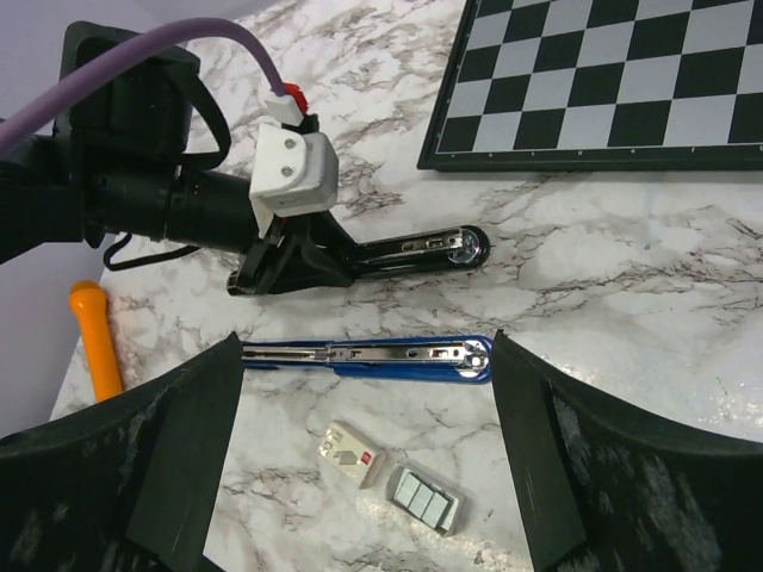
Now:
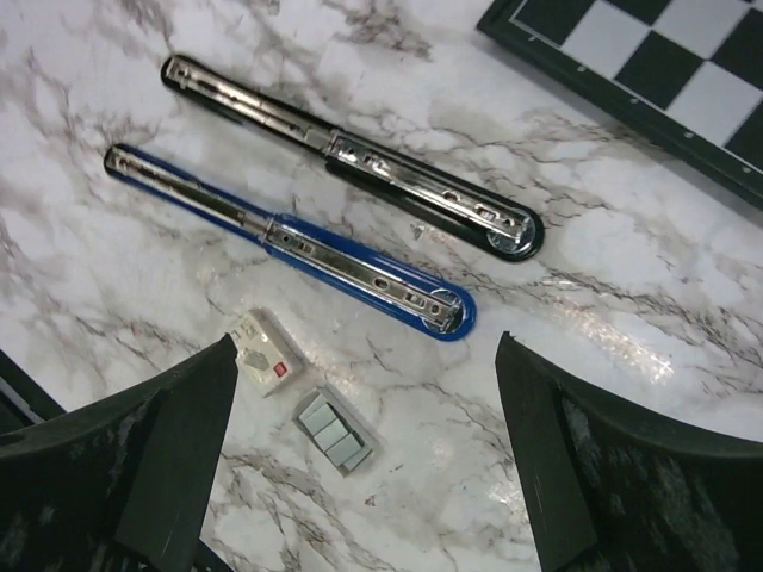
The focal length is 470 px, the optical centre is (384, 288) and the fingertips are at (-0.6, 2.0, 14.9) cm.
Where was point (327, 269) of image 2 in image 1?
[375, 361]
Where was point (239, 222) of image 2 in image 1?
[310, 358]
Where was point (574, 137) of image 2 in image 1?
[513, 197]
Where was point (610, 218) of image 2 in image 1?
[566, 233]
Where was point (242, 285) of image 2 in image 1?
[328, 408]
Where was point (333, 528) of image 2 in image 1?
out of view
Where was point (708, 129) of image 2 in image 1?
[592, 142]
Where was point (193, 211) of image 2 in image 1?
[282, 364]
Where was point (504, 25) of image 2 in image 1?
[434, 157]
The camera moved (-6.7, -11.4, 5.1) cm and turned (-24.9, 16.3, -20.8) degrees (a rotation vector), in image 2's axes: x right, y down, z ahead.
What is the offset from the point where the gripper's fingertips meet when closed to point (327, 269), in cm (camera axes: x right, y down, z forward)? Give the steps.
Match in image 1: (375, 361)
Lens distortion: small
Without the rotation = (375, 361) rotated by (24.9, -16.3, 20.8) degrees = (246, 119)
Disparity in y = 119 - 269 = -150 px
Pixels from centre = 119 - 288 = -169 px
Depth = (focal length * move down - pixels from centre * move ahead) / disparity = (470 * (-11.4) - (-169) * 5.1) / (-150) = (-5358 - (-861.9)) / (-150) = -4496.1 / (-150) = 30.0 cm
Right of the camera = (x - centre x) * depth / focal length = (327 - 384) * 30.0 / 470 = -3.6 cm
Down from the camera = (y - centre y) * depth / focal length = (269 - 288) * 30.0 / 470 = -1.2 cm
Offset = (right, down, depth) - fingertips = (-3.6, -1.2, 30.0) - (-0.6, 2.0, 14.9) = (-3.0, -3.2, 15.1) cm
If I closed now, would that point be between the fingertips? no
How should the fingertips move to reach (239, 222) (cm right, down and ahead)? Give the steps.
Match in image 1: (310, 358)
Lens distortion: small
Without the rotation = (310, 358) rotated by (24.9, -16.3, 20.8) degrees = (173, 86)
Disparity in y = 86 - 222 = -136 px
Pixels from centre = 86 - 288 = -202 px
Depth = (focal length * move down - pixels from centre * move ahead) / disparity = (470 * (-11.4) - (-202) * 5.1) / (-136) = (-5358 - (-1030.2)) / (-136) = -4327.8 / (-136) = 31.8 cm
Right of the camera = (x - centre x) * depth / focal length = (239 - 384) * 31.8 / 470 = -9.8 cm
Down from the camera = (y - centre y) * depth / focal length = (222 - 288) * 31.8 / 470 = -4.5 cm
Offset = (right, down, depth) - fingertips = (-9.8, -4.5, 31.8) - (-0.6, 2.0, 14.9) = (-9.2, -6.5, 16.9) cm
If I closed now, would that point be between the fingertips? no
